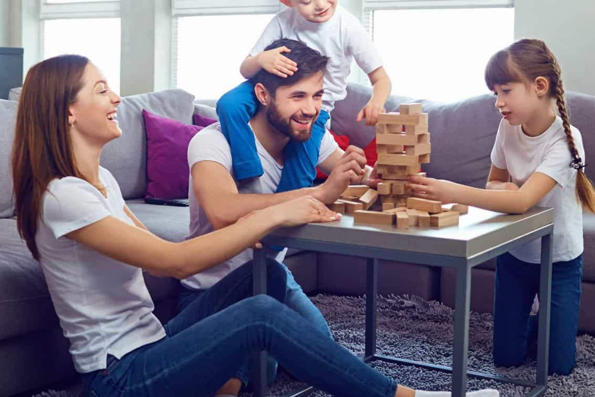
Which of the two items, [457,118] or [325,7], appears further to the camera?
[457,118]

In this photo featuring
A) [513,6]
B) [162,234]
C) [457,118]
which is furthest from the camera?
[513,6]

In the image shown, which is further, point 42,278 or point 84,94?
point 42,278

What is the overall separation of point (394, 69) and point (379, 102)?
8.98 ft

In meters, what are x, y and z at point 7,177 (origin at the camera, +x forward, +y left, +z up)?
(3.09, 1.02, 0.07)

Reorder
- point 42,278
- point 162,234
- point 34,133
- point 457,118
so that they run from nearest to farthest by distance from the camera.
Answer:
point 34,133
point 42,278
point 162,234
point 457,118

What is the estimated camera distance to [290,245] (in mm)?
2124

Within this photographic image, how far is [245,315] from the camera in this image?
195 centimetres

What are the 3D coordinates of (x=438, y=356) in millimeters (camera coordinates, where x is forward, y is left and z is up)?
(2819, -448, -501)

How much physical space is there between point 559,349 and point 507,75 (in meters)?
0.85

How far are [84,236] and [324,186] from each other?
59 centimetres

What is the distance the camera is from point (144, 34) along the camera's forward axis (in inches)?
239

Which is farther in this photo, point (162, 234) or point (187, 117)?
point (187, 117)

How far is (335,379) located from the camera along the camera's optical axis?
1937 mm

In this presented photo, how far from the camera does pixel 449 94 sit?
5.05 meters

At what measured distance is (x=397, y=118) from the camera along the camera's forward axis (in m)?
2.07

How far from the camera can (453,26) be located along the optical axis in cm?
498

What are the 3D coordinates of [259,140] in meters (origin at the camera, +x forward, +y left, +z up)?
(2.33, 0.10, 0.15)

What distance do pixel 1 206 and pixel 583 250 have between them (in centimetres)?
203

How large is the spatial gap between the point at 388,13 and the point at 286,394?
325 centimetres

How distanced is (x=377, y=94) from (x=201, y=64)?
3.57 m

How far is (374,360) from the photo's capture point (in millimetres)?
2774

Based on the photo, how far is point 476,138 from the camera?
3.86 m
